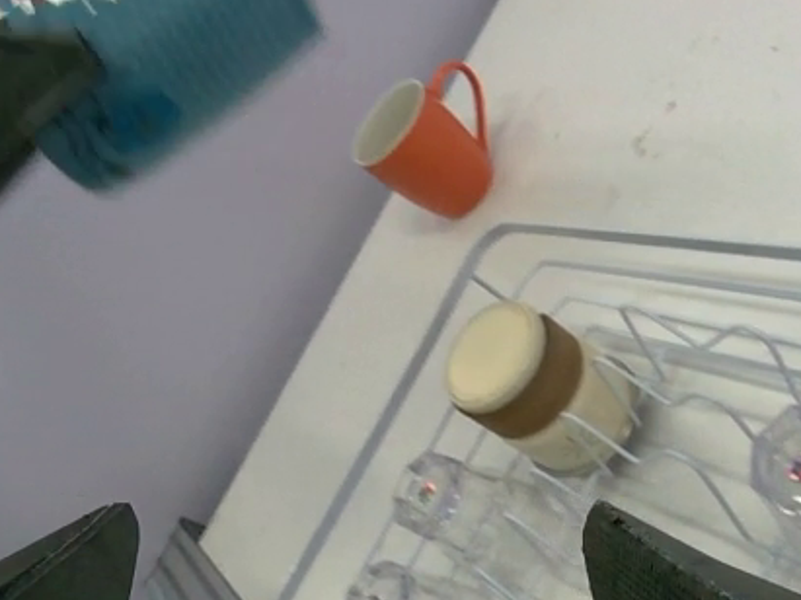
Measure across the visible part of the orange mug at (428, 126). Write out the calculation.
True span ≈ 11.1 cm
Endpoints: (387, 95), (491, 174)
Span in the image = sqrt((491 - 387)^2 + (174 - 95)^2) = 131 px
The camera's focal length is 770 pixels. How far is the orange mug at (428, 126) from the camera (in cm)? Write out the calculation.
Depth = focal length * true span / span in the image = 770 * 11.1 / 131 = 65.2 cm
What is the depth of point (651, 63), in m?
0.569
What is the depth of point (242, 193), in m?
0.751
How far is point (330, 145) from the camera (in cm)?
77.9
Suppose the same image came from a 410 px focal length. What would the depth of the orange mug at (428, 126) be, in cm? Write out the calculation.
Depth = focal length * true span / span in the image = 410 * 11.1 / 131 = 34.7 cm
